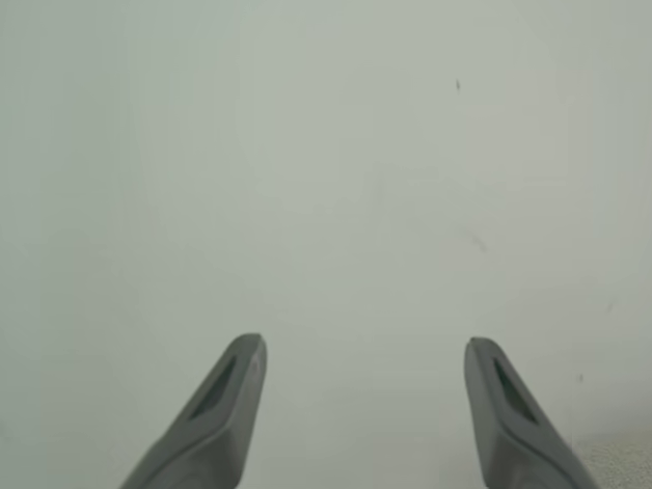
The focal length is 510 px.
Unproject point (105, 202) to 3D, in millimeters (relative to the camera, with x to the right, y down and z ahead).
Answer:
(-245, -44, 598)

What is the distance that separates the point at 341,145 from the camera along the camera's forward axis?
553 mm

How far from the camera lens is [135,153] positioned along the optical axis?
22.90 inches

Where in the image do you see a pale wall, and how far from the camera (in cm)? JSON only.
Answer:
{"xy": [373, 113], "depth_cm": 54.2}

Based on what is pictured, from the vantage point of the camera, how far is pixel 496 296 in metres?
0.57

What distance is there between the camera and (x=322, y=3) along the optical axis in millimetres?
526

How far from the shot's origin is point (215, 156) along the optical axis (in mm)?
572

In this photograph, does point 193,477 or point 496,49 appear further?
point 496,49

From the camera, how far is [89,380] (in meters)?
0.65

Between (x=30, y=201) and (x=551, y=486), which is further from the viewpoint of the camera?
(x=30, y=201)

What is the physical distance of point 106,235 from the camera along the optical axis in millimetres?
607

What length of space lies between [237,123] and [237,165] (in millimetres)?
43

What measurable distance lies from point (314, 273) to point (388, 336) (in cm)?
11.7

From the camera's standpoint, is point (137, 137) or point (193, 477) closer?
point (193, 477)

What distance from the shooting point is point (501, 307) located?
1.868ft

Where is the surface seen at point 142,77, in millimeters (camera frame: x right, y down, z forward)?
(-186, -168, 563)

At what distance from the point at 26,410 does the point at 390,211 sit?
0.55m

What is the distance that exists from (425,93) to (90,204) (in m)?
0.38
